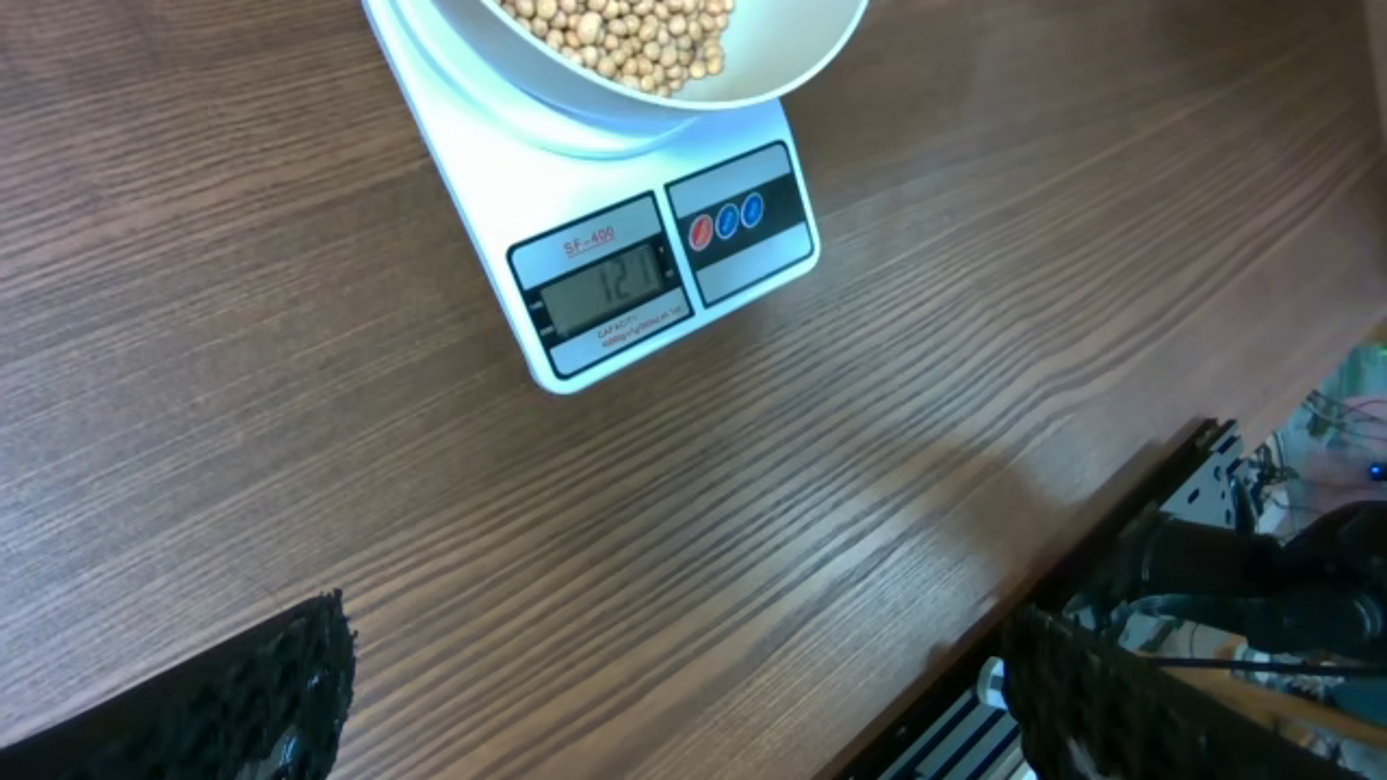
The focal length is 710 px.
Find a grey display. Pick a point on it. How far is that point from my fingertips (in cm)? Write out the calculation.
Where the fingertips would meet: pixel (687, 641), depth ≈ 9.5 cm
Grey display: pixel (614, 282), depth ≈ 28.1 cm
Forward = object depth - fingertip depth = 28.1 - 9.5 = 18.6 cm
Right of the fingertips ≈ -3.1 cm
Down from the fingertips ≈ -7.8 cm
Distance = sqrt(forward^2 + right^2 + down^2) = sqrt(18.6^2 + (-3.1)^2 + (-7.8)^2) = 20.4 cm
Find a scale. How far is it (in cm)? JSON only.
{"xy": [638, 219], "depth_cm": 28.3}
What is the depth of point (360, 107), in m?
0.252
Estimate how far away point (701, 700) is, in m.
0.328
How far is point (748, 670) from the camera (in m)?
0.340
